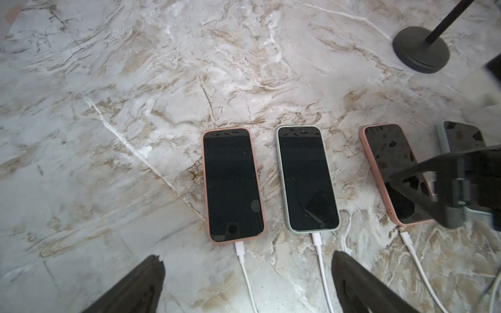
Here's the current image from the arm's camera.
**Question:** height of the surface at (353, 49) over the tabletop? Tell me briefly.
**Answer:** Relative to the tabletop, the height of the surface at (353, 49) is 0 millimetres.

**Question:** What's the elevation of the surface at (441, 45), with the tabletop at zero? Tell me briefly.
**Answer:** The surface at (441, 45) is 19 millimetres above the tabletop.

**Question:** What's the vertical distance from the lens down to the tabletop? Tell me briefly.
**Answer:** The camera is 245 millimetres above the tabletop.

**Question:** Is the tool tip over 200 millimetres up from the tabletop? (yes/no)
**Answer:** No.

